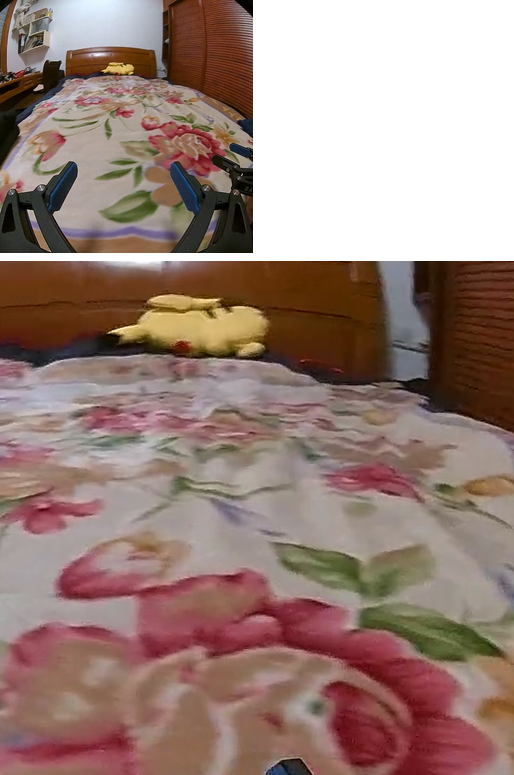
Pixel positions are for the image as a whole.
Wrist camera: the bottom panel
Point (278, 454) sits 75 cm from the camera.
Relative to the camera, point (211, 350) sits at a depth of 168 cm.
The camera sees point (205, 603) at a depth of 36 cm.
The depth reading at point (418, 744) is 25 cm.
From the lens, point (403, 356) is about 198 cm away.
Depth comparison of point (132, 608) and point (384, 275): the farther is point (384, 275).
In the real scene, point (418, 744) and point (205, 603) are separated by 16 cm, point to point.
